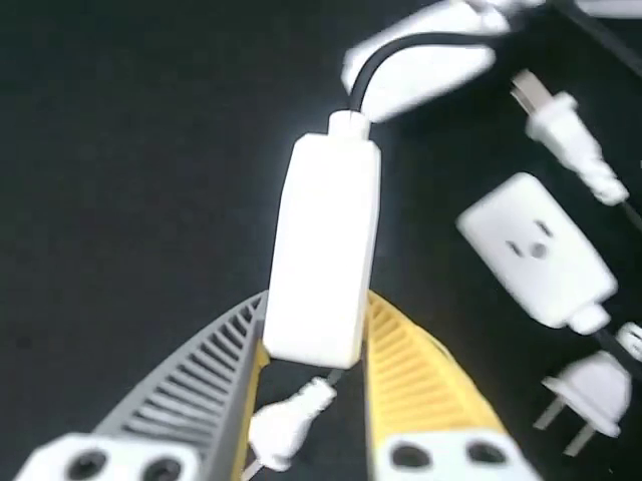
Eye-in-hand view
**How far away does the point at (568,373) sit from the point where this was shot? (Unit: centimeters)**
Roughly 16.7 centimeters from the viewpoint.

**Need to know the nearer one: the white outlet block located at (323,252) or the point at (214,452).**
The point at (214,452) is closest.

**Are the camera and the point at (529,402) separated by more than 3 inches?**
yes

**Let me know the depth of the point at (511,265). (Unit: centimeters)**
Depth: 16.5 centimeters.

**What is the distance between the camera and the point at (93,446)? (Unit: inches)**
It's 2.8 inches away.

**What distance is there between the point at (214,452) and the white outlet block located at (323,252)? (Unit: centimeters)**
Looks like 4.9 centimeters.

